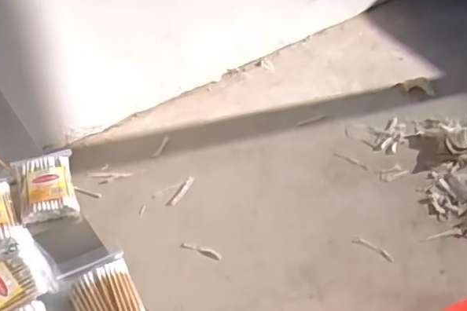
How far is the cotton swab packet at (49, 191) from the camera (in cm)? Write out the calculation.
Edge pixels: (40, 156), (52, 219)
True size: about 7.2 cm
Size in the image = sqrt((52 - 40)^2 + (219 - 156)^2) = 64 px
Focal length: about 520 px
Depth = focal length * true size / size in the image = 520 * 7.2 / 64 = 58.5 cm
